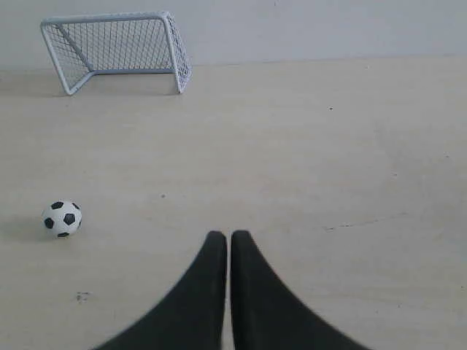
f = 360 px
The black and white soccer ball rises 3.7 centimeters from the table.
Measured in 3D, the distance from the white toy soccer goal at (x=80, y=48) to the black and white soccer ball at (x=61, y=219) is 43.8 centimeters.
